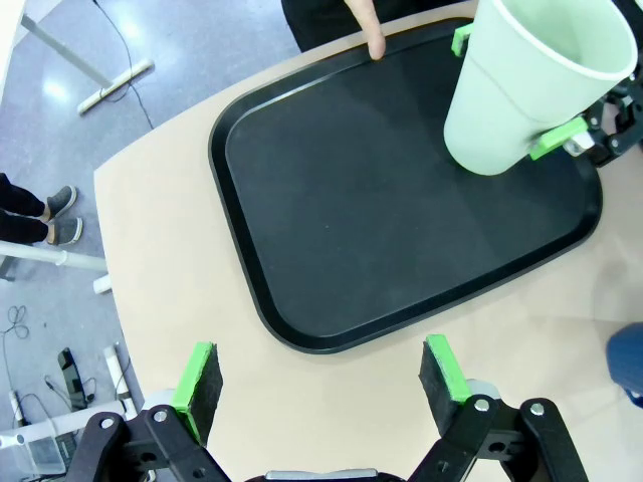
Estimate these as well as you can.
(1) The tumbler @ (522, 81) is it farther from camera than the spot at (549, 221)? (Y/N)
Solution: N.
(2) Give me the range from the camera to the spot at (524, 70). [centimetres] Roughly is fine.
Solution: 13
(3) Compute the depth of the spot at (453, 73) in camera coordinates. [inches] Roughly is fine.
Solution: 13
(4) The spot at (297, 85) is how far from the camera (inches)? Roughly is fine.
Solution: 14
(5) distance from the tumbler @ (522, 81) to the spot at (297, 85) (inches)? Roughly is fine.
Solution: 10
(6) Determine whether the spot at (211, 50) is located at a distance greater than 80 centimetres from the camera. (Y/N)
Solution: Y.
